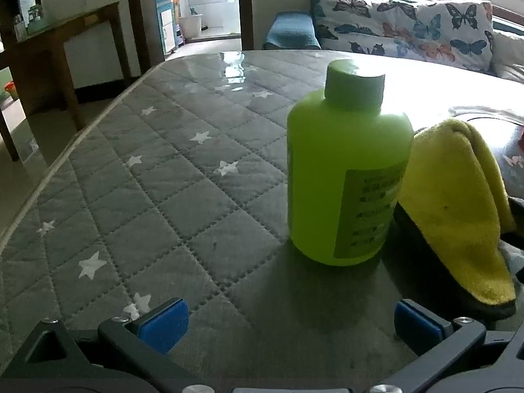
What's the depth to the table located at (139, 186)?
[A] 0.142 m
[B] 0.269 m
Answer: B
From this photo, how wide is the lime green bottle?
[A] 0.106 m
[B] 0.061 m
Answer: B
